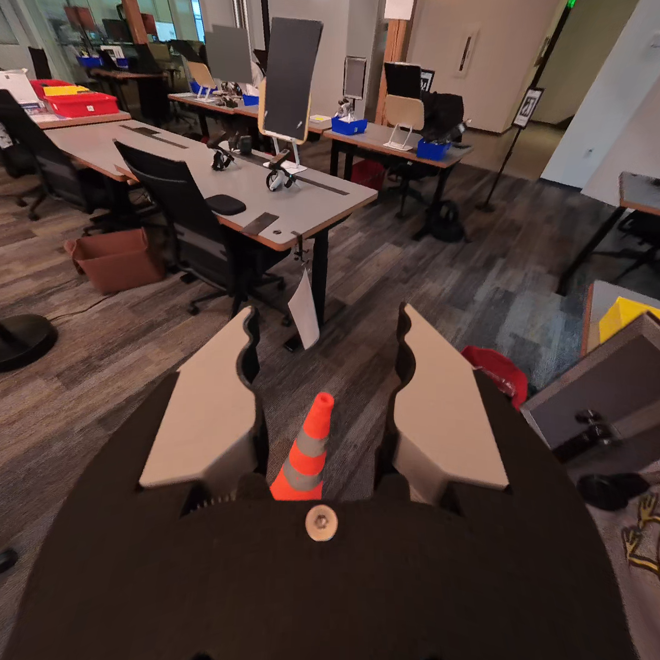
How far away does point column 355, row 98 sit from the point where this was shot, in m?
Around 2.945 m.

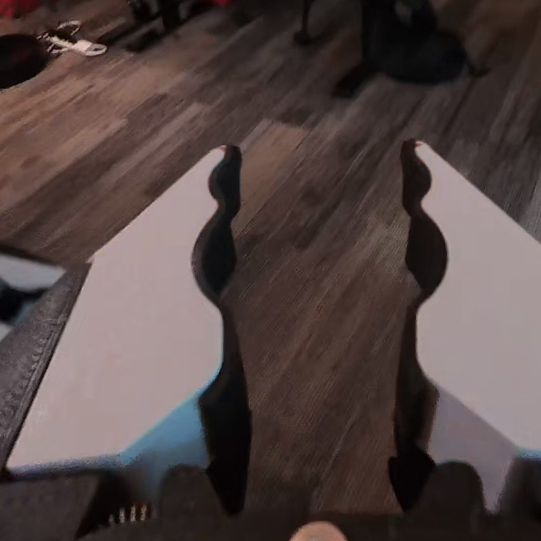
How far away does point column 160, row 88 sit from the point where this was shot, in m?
Around 2.057 m.

